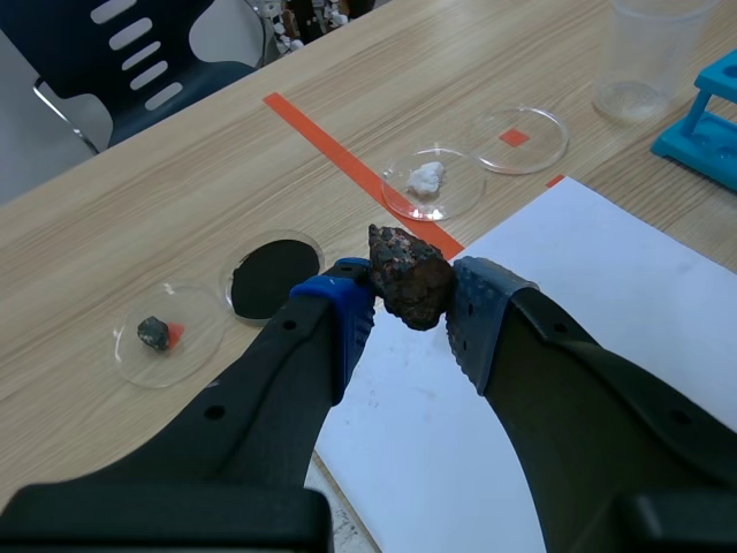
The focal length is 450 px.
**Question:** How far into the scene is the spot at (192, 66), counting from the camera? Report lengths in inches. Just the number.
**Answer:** 44.4

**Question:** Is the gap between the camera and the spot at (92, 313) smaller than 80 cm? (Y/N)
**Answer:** Y

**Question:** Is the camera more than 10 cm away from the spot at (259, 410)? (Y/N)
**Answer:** N

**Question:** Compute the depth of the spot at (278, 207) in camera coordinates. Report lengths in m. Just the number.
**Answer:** 0.416

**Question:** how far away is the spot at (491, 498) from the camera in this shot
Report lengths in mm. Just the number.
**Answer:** 253

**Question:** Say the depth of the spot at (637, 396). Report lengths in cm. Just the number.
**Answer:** 7.6

